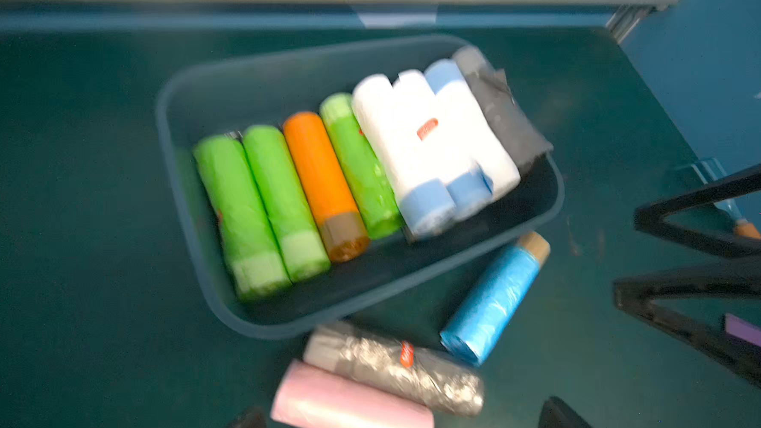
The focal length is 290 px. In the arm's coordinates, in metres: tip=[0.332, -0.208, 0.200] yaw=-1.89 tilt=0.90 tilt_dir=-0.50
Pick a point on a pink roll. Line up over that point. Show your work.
Pink roll: at (354, 412)
Where the gripper would land: (357, 391)
Offset right in the picture ≈ -0.002 m
Offset up in the picture ≈ -0.014 m
Picture right, in the arm's axes = (cos(yaw), sin(yaw)) = (cos(-1.89), sin(-1.89)) = (-0.314, -0.949)
Picture up, in the arm's axes = (-sin(yaw), cos(yaw)) = (0.949, -0.314)
Move = offset right × picture right + offset up × picture up = -0.002 × (-0.314, -0.949) + (-0.014) × (0.949, -0.314) = (-0.013, 0.006) m
New position = tip + move = (0.332, -0.208) + (-0.013, 0.006) = (0.319, -0.202) m
Length of the move = √((-0.013)² + 0.006²) = 0.014 m
Lined up already (within 0.02 m)? 0.014 < 0.02, so yes
